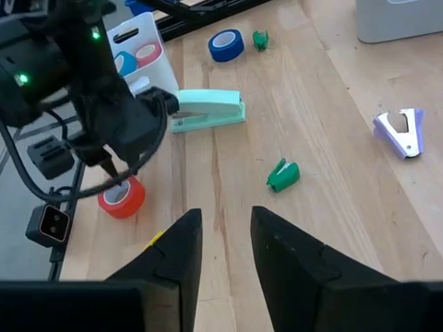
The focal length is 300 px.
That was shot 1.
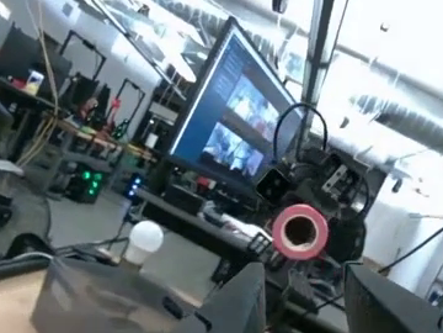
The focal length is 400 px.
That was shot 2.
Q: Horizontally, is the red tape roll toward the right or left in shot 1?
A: Left.
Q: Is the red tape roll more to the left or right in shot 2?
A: Right.
